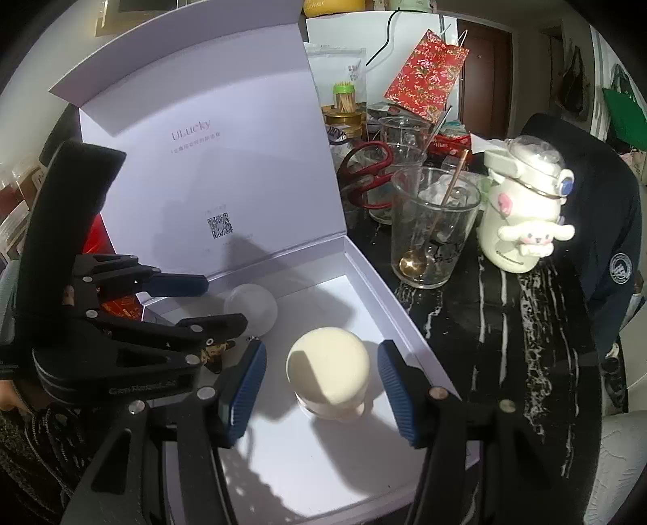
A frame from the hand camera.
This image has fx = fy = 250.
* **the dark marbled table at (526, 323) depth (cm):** 20.4
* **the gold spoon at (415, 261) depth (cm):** 23.2
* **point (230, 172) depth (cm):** 18.4
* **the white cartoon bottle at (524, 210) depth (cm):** 18.7
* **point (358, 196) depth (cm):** 27.6
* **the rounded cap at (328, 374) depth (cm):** 13.8
